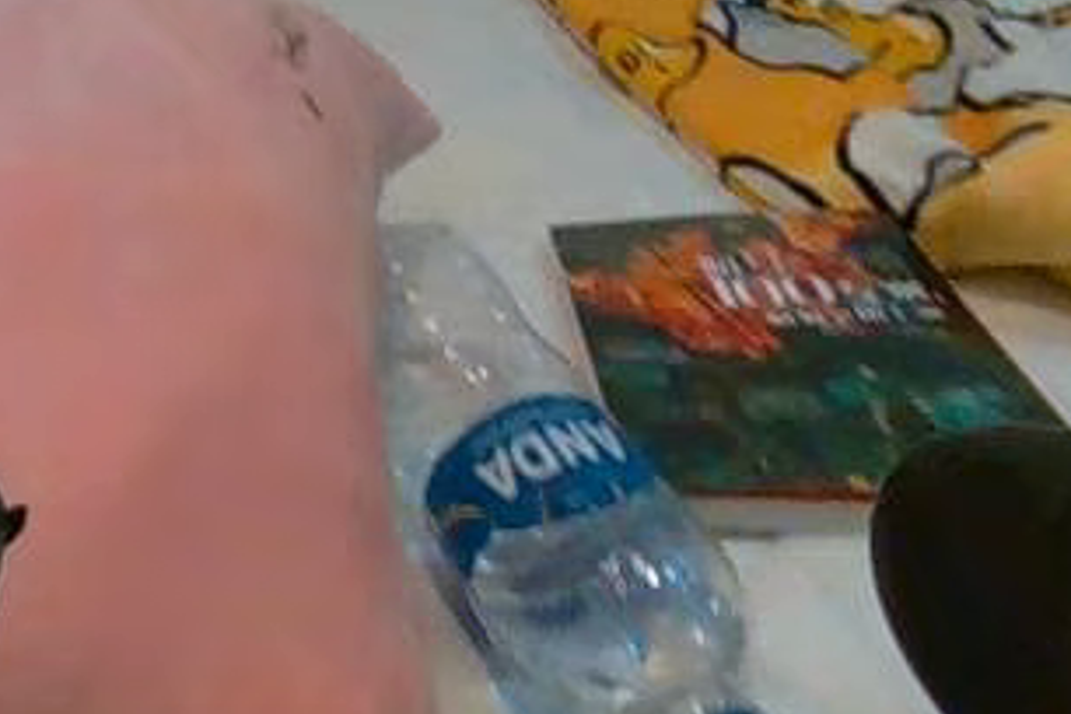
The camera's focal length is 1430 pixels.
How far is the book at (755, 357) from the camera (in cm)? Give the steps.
True size: about 13.9 cm
Endpoints: (593, 357), (1009, 357)
Size in the image = 1009 - 593 = 416 px
Distance from the camera = focal length * true size / size in the image = 1430 * 13.9 / 416 = 47.8 cm
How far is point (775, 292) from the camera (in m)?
0.521
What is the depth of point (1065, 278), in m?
0.526
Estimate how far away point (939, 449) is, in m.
0.098
